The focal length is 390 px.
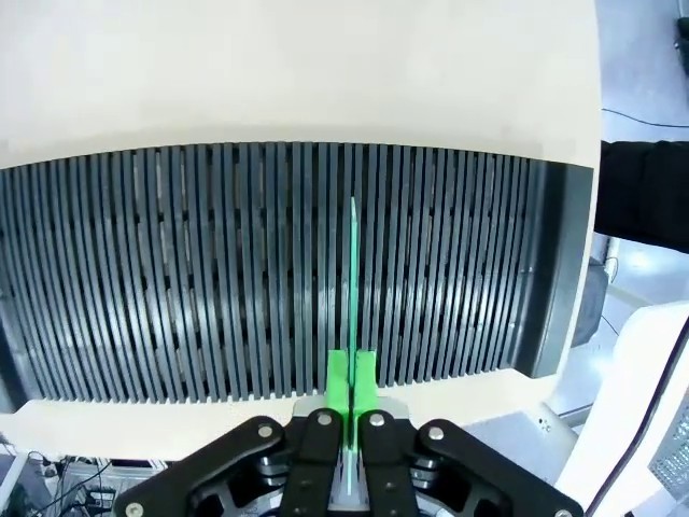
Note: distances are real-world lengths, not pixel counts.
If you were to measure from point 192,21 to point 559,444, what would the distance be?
77.7cm

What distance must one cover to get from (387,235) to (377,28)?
0.475ft

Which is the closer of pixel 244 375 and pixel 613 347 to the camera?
pixel 244 375

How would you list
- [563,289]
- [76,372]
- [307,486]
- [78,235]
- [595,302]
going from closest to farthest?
1. [307,486]
2. [78,235]
3. [76,372]
4. [563,289]
5. [595,302]

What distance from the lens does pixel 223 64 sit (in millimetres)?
215

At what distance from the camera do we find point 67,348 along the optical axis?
0.224 metres

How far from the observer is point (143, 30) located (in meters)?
0.194

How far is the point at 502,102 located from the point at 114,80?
28.0cm

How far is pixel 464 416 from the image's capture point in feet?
1.134

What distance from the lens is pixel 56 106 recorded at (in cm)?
19.3

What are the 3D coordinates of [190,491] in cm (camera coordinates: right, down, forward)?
(-3.6, 5.2, 7.4)

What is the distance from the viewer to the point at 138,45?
0.646 ft

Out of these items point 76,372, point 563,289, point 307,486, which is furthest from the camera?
point 563,289

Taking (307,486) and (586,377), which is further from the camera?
(586,377)

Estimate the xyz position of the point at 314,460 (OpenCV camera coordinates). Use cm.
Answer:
(-0.7, 4.7, 8.7)

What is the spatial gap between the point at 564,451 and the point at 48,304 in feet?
2.460

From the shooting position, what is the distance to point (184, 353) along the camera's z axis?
0.801 ft

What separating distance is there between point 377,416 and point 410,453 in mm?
16

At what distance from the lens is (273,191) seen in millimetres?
229

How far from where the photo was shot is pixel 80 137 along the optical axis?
0.673 feet

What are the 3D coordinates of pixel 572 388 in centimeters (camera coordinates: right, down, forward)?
(112.7, 59.3, 162.2)

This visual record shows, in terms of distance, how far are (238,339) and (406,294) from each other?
12.0cm

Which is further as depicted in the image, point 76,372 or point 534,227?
point 534,227
